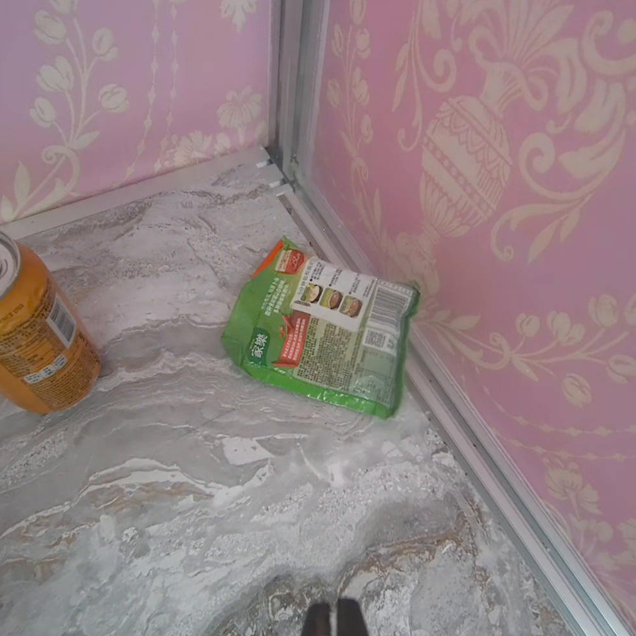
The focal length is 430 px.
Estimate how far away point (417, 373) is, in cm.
38.7
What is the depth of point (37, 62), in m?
0.313
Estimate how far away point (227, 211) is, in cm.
40.9
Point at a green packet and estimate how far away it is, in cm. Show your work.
Location: (316, 331)
Opposite edges: (239, 296), (404, 359)
Size in pixels = √((404 - 239)² + (359 - 296)²) = 177 px
Physical size ≈ 14.3 cm
Depth = focal length × physical size / size in pixels = 430 × 14.3 / 177 = 34.7 cm
